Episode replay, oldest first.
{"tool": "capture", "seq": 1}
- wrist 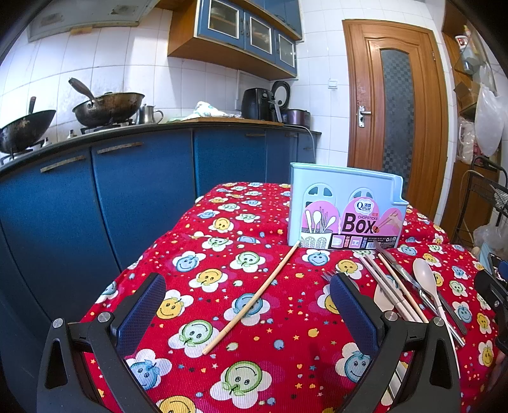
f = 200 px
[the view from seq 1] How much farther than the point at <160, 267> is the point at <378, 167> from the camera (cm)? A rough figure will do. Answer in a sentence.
The depth of the point at <378, 167> exceeds that of the point at <160, 267> by 105 cm.

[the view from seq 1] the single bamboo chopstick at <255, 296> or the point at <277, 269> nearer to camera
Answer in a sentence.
The nearer to the camera, of the single bamboo chopstick at <255, 296> and the point at <277, 269>, is the single bamboo chopstick at <255, 296>.

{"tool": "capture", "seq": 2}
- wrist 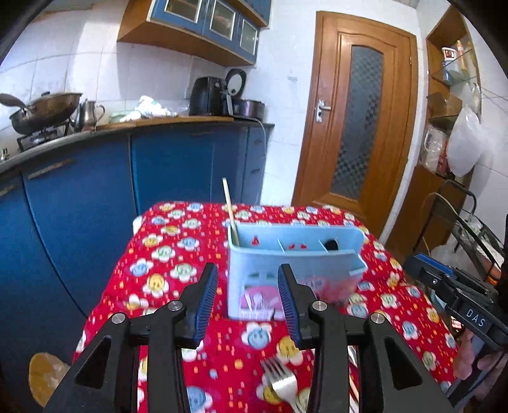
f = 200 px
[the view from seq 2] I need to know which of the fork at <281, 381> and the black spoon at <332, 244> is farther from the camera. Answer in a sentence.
Of the two, the fork at <281, 381> and the black spoon at <332, 244>, the farther is the black spoon.

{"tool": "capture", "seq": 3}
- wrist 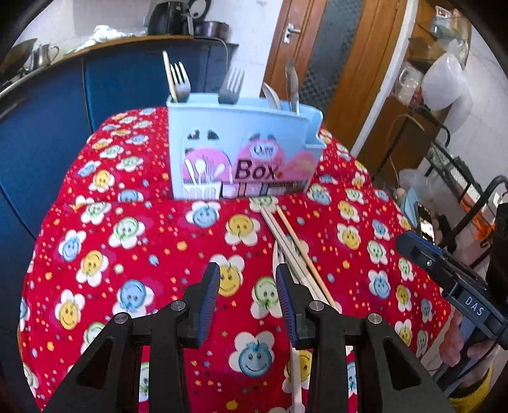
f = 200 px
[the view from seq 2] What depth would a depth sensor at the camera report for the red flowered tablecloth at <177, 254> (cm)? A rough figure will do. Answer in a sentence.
The estimated depth of the red flowered tablecloth at <177, 254> from the camera is 32 cm.

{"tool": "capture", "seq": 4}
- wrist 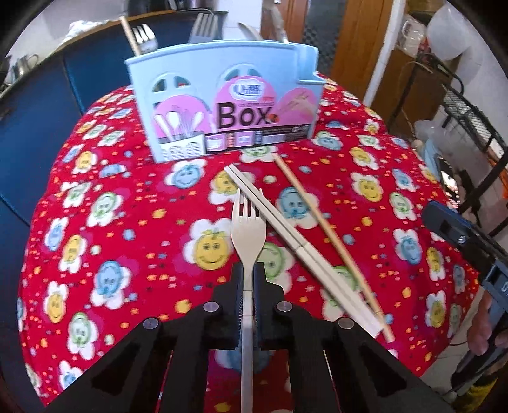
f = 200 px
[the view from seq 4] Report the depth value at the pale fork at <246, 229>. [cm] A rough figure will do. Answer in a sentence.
The photo places the pale fork at <246, 229> at a depth of 14 cm.

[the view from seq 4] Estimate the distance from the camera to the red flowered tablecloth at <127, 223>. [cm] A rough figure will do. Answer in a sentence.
Seen from the camera, the red flowered tablecloth at <127, 223> lies at a depth of 14 cm.

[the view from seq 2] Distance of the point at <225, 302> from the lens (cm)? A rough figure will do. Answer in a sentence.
The camera sees the point at <225, 302> at a depth of 27 cm.

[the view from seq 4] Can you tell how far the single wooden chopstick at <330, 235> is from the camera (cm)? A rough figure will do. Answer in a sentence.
As far as I can tell, the single wooden chopstick at <330, 235> is 14 cm from the camera.

